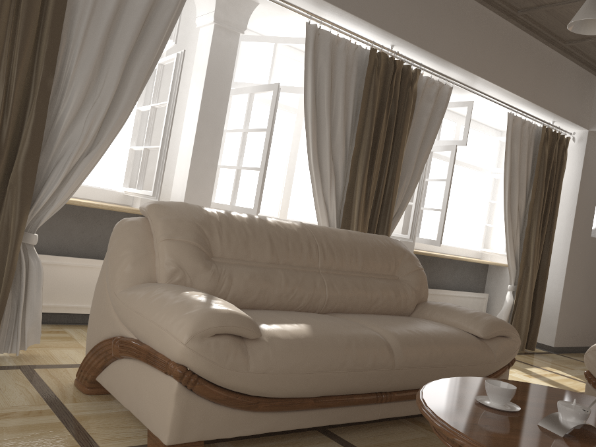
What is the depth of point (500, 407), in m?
2.00
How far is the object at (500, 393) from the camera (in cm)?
201.4
